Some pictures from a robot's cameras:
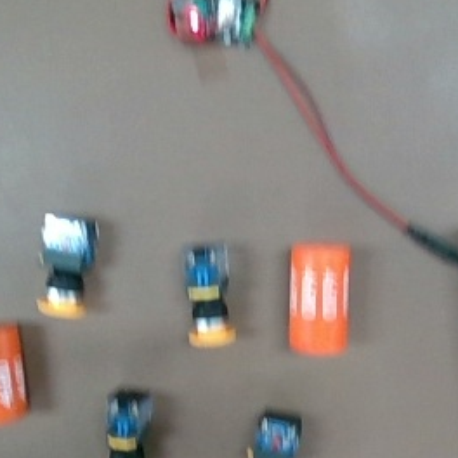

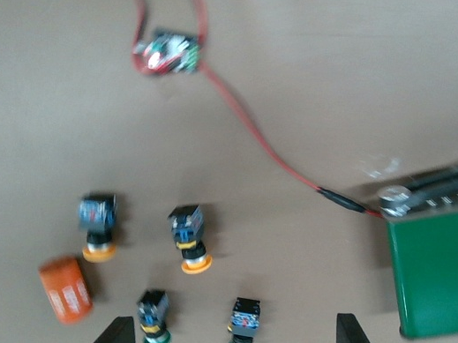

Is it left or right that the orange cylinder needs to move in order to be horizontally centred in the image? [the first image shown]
Left

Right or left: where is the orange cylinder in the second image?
Left

